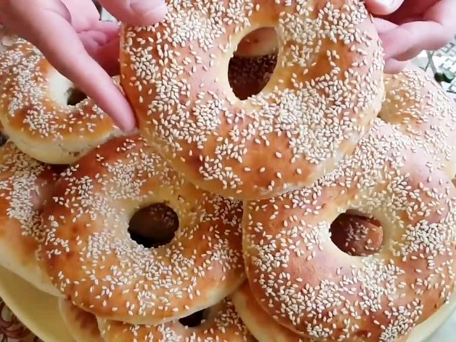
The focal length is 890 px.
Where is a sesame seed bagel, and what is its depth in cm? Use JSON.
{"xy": [125, 261], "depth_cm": 55.9}
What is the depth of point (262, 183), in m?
0.494
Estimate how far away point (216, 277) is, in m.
0.555
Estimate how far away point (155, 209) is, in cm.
61.0
